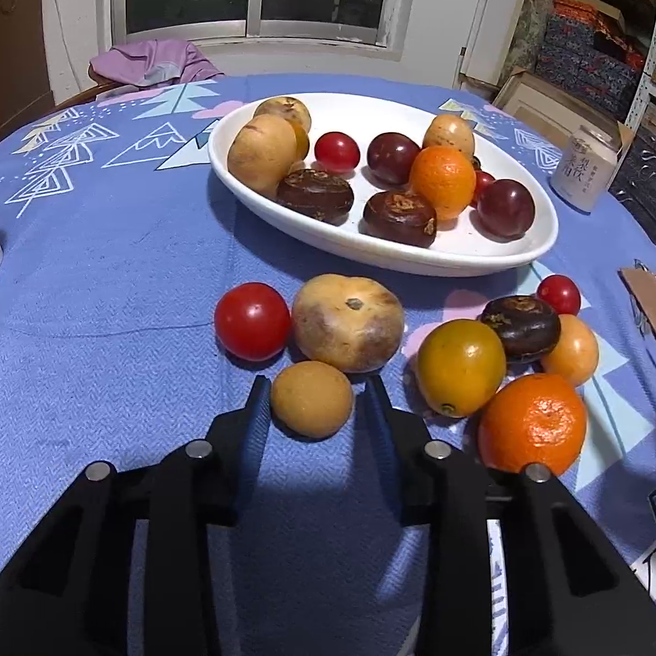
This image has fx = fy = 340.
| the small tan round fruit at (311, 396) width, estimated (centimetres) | 2.8 |
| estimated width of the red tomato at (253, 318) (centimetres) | 2.9 |
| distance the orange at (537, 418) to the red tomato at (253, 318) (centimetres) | 11.0 |
